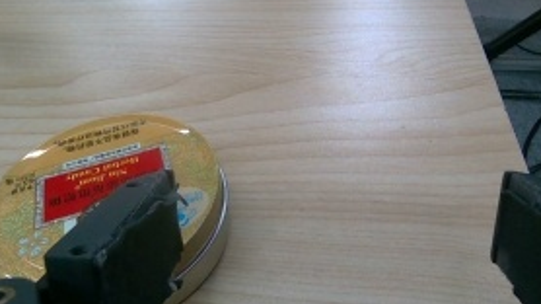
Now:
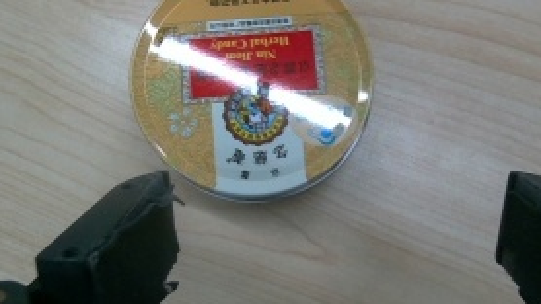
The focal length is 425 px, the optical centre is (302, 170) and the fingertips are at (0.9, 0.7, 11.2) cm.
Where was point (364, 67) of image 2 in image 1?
[209, 160]
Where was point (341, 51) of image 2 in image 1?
[187, 154]
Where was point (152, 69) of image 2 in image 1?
[7, 208]
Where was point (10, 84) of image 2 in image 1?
out of view
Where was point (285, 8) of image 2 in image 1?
[134, 139]
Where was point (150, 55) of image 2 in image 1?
[6, 198]
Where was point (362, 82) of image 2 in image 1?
[209, 171]
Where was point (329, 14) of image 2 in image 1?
[174, 134]
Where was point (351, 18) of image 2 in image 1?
[194, 132]
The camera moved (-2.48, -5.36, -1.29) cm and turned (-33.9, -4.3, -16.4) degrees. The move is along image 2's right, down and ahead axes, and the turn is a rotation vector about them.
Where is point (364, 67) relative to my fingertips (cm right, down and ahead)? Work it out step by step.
Same point in image 1: (209, 160)
Lens distortion: small
With the camera's turn undone = (209, 160) rotated by (33.9, 4.3, 16.4) degrees = (275, -155)
Shift in y = -155 - 67 = -222 px
Pixels from centre = -155 - 170 = -325 px
Depth = (focal length * move down - pixels from centre * move ahead) / shift = (425 * (-5.36) - (-325) * (-1.29)) / (-222) = (-2278 - 419.25) / (-222) = -2697.25 / (-222) = 12.1 cm
Right of the camera = (x - centre x) * depth / focal length = (364 - 302) * 12.1 / 425 = 1.8 cm
Down from the camera = (y - centre y) * depth / focal length = (67 - 170) * 12.1 / 425 = -2.9 cm
From the fingertips = (right, down, depth) - fingertips = (1.8, -2.9, 12.1) - (0.9, 0.7, 11.2) = (0.9, -3.6, 0.9) cm
Would the fingertips close on that exact spot? no
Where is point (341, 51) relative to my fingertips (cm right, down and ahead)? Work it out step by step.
Same point in image 1: (187, 154)
Lens distortion: small
With the camera's turn undone = (187, 154) rotated by (33.9, 4.3, 16.4) degrees = (250, -172)
Shift in y = -172 - 51 = -223 px
Pixels from centre = -172 - 170 = -342 px
Depth = (focal length * move down - pixels from centre * move ahead) / shift = (425 * (-5.36) - (-342) * (-1.29)) / (-223) = (-2278 - 441.18) / (-223) = -2719.18 / (-223) = 12.2 cm
Right of the camera = (x - centre x) * depth / focal length = (341 - 302) * 12.2 / 425 = 1.1 cm
Down from the camera = (y - centre y) * depth / focal length = (51 - 170) * 12.2 / 425 = -3.4 cm
From the fingertips = (right, down, depth) - fingertips = (1.1, -3.4, 12.2) - (0.9, 0.7, 11.2) = (0.2, -4.1, 1.0) cm
Would the fingertips close on that exact spot? no
